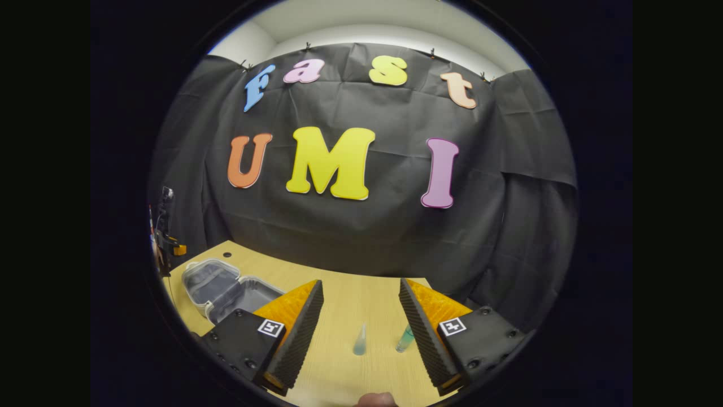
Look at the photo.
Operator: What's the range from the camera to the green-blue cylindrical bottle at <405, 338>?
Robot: 37.5 centimeters.
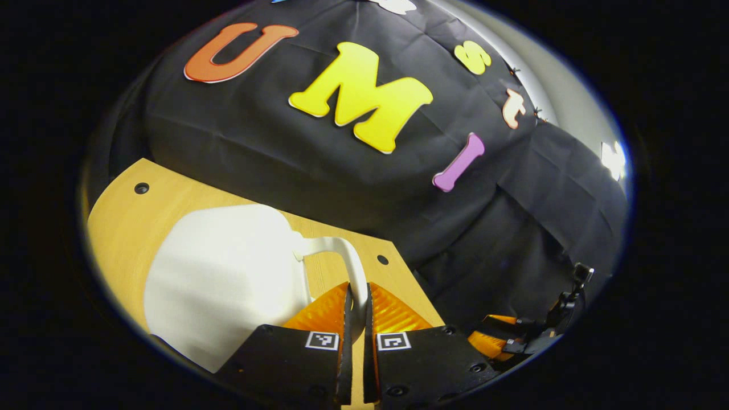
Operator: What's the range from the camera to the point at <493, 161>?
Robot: 68.4 centimeters.
